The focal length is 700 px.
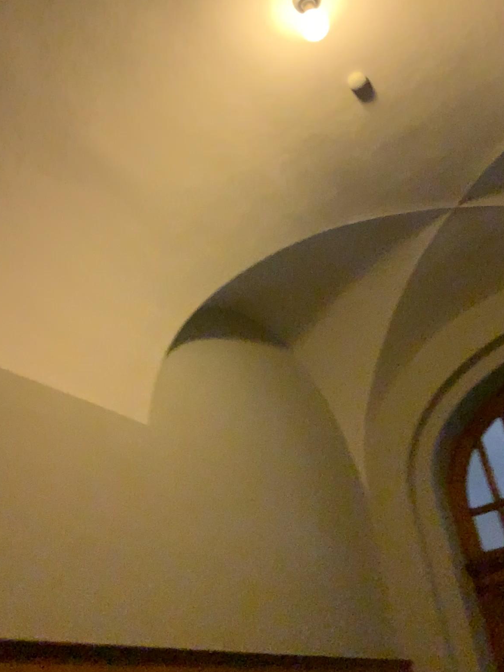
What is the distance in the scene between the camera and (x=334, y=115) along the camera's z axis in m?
3.83

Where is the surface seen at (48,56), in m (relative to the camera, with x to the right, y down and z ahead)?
(-0.90, -1.23, 3.04)

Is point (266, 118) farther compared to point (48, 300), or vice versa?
point (266, 118)

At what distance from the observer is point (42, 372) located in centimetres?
327

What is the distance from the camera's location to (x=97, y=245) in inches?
141

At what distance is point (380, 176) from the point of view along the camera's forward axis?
4.29 m

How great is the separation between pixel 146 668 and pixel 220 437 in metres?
1.53

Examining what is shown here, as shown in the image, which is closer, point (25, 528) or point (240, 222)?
point (25, 528)

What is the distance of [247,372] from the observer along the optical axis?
5006mm

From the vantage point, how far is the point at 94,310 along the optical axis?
360 centimetres

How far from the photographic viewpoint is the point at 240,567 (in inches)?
157

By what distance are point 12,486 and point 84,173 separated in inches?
59.2

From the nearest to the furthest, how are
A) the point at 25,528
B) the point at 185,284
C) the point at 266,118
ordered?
the point at 25,528
the point at 266,118
the point at 185,284

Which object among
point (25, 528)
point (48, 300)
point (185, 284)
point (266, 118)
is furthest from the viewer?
point (185, 284)

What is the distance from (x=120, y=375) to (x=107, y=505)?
71cm

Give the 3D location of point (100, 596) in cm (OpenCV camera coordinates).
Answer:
(-64, 110, 304)

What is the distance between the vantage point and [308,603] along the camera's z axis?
4.43 meters

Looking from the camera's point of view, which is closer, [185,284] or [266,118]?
[266,118]

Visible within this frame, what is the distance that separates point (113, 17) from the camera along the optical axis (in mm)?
3066

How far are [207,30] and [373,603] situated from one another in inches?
155

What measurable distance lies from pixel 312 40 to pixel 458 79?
841 millimetres

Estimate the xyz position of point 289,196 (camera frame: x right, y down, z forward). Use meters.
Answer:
(0.23, -0.85, 4.22)

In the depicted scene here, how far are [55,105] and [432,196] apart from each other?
97.6 inches
